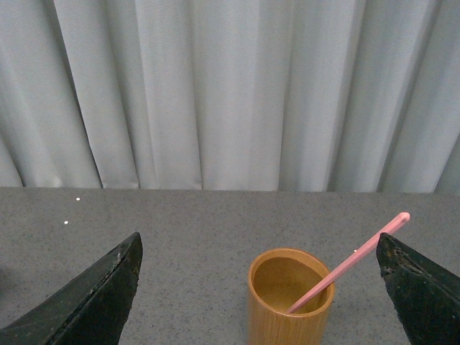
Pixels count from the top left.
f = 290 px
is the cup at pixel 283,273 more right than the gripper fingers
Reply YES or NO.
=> YES
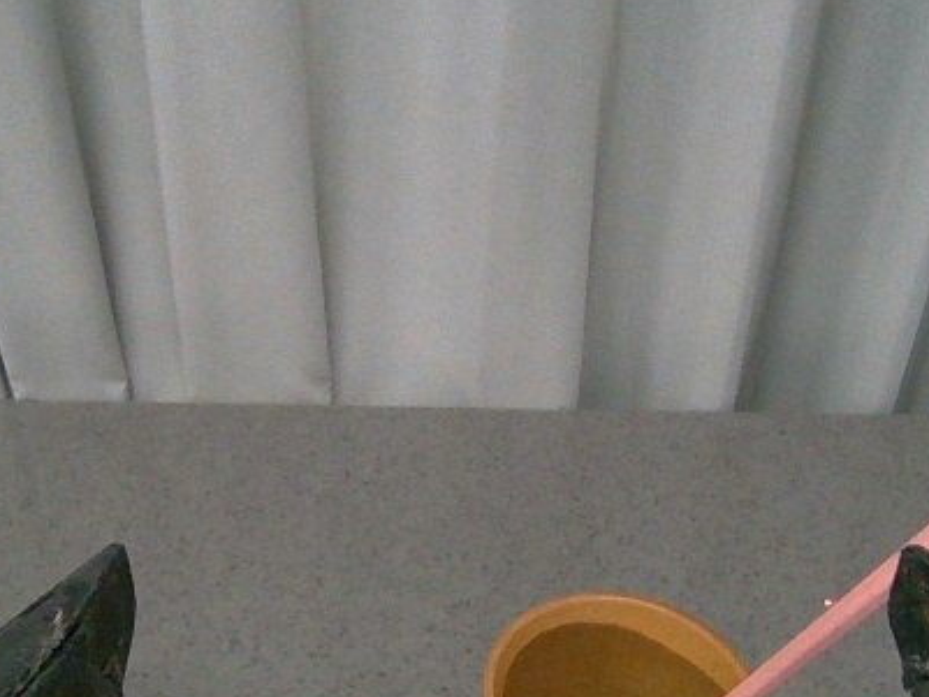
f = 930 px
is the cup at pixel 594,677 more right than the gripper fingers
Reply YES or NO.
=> YES
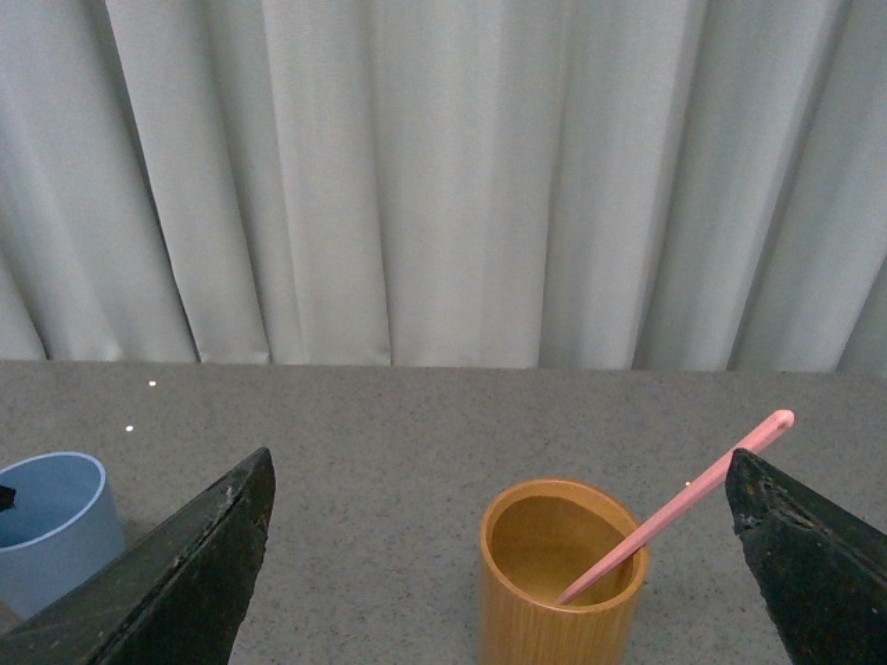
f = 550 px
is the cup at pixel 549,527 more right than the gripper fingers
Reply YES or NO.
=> YES
